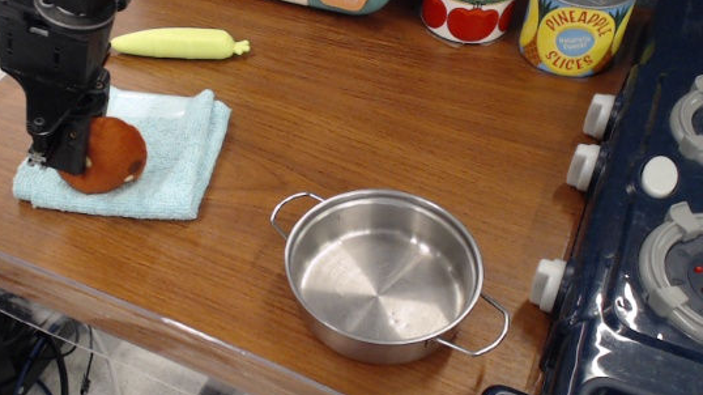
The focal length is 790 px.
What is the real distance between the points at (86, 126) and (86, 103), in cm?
3.4
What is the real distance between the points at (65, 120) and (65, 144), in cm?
1.6
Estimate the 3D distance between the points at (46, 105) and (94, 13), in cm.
5.4
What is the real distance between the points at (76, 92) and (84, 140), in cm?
3.0
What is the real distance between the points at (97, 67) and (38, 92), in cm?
3.6
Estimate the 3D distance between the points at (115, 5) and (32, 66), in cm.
5.5
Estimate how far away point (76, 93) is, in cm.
41.3
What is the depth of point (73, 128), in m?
0.42
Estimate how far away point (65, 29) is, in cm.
38.2
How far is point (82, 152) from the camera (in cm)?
43.8
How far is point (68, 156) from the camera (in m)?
0.45
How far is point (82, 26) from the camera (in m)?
0.38
